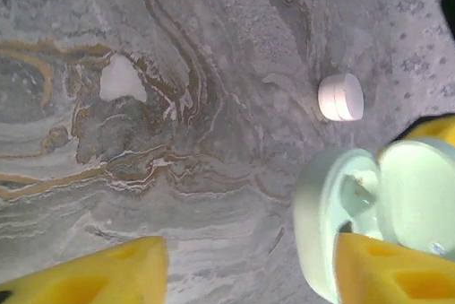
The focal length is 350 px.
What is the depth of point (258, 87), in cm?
22.0
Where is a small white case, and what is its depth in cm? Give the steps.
Position in the image: (339, 96)
Opposite edges: (338, 74), (342, 120)
Size in the image = sqrt((342 - 338)**2 + (120 - 74)**2) = 46 px
Actual size ~ 4.0 cm
Depth = focal length * actual size / size in the image = 350 * 4.0 / 46 = 30.4 cm
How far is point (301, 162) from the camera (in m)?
0.27
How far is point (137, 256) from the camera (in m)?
0.08
